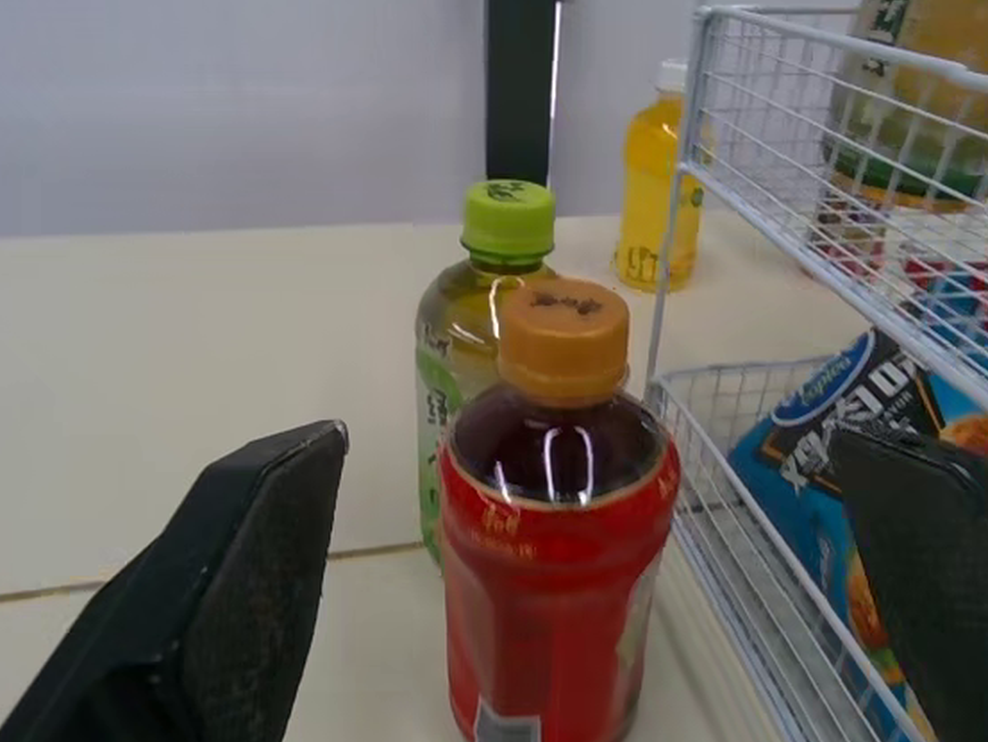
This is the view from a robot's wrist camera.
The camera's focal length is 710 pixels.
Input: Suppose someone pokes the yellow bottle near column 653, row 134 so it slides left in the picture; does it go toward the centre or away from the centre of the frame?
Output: Toward the centre.
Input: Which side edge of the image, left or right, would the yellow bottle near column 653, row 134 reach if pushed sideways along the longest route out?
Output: Left.
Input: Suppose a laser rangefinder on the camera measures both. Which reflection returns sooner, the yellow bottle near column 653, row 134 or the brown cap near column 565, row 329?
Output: The brown cap.
